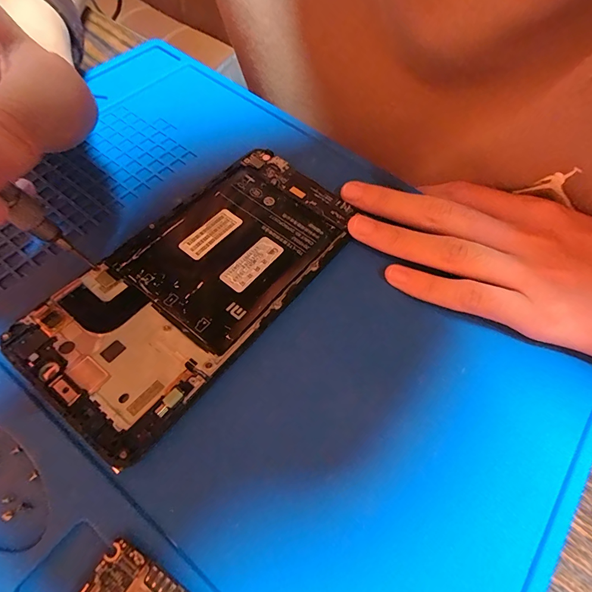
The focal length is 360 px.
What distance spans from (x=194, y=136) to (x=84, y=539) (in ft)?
0.625

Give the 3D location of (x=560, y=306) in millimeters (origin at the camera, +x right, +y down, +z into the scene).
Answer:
(106, 4, 143)

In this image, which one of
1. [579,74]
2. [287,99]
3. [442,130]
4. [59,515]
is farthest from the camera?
[287,99]

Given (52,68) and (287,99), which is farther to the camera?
(287,99)

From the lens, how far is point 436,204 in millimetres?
168

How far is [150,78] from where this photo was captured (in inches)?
9.11

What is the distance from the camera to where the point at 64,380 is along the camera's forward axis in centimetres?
13.2

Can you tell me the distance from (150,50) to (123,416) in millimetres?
235

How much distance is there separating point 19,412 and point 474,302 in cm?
17.8

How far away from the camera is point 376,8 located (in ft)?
0.710

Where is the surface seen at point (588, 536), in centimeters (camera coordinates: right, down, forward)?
(10.2, 8.4, 12.1)

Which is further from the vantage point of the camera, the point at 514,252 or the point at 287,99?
the point at 287,99

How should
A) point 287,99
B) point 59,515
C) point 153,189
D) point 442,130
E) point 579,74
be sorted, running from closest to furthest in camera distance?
1. point 59,515
2. point 579,74
3. point 153,189
4. point 442,130
5. point 287,99

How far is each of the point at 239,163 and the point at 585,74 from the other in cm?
15.1

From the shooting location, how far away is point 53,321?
0.144 meters

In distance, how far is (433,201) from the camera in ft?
0.555

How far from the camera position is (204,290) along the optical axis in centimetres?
15.5

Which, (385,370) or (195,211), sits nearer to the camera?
(385,370)

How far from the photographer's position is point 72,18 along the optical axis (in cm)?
19.9

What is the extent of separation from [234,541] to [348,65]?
0.898ft

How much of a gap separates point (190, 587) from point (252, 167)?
0.577ft

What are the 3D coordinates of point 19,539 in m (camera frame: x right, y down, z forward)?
(-0.086, 0.076, 0.113)

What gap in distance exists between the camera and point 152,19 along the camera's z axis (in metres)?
0.763
